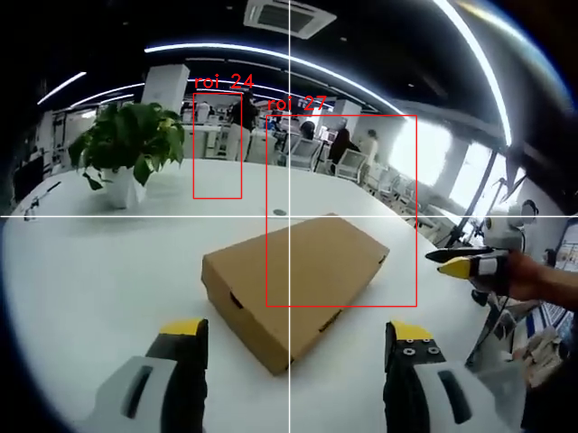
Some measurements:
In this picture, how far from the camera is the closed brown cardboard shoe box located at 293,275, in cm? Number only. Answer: 22.8
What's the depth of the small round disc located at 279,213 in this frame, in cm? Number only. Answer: 55.4
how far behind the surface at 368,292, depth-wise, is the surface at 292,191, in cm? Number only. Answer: 36.7
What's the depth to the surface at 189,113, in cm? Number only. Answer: 364.1
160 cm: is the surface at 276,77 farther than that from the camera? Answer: Yes.
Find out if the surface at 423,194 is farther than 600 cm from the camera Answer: No.
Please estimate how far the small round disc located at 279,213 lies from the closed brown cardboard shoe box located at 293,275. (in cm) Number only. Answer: 34.9
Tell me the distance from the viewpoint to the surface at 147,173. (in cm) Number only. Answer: 31.2
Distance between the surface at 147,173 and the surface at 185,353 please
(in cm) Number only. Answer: 42.3
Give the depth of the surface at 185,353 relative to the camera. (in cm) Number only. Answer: 6.4
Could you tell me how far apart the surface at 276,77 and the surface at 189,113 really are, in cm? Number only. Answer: 261.8
